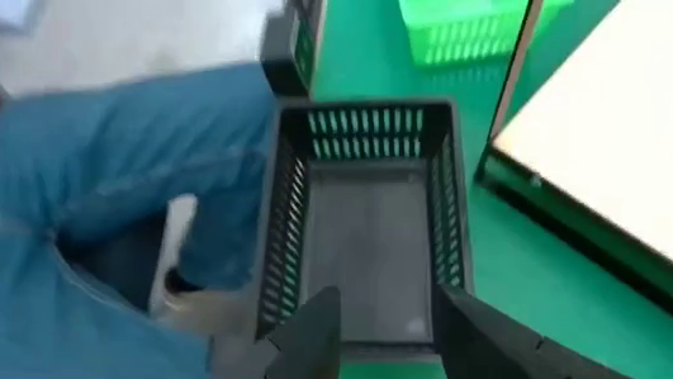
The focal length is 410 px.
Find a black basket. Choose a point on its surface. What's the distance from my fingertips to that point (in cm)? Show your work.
Where the fingertips would meet: pixel (388, 300), depth ≈ 10.9 cm
Black basket: pixel (364, 211), depth ≈ 28.3 cm
Ahead = object depth − fingertip depth = 28.3 − 10.9 = 17.4 cm
Right of the fingertips ≈ 0.0 cm
Down from the fingertips ≈ -3.2 cm
Total distance = √(ahead² + right² + down²) = √(17.4² + 0.0² + (-3.2)²) = 17.7 cm
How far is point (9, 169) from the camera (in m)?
0.498
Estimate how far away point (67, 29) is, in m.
1.573
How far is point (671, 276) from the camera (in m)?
0.212
